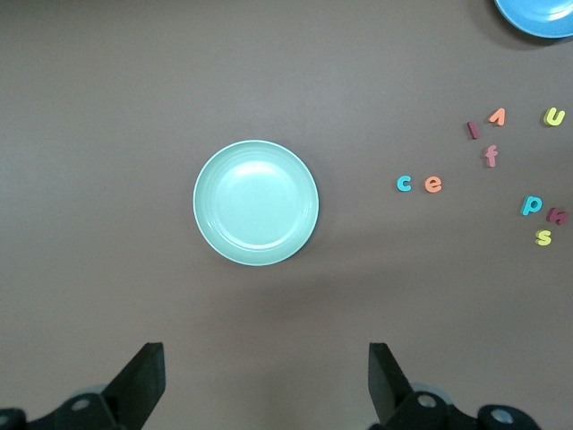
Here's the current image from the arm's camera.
Question: I need the width of the green plate. Use millimetres.
Answer: That'd be about 199 mm.

Question: Can you tell how far the green plate is from the camera (millimetres)?
Answer: It's 560 mm away.

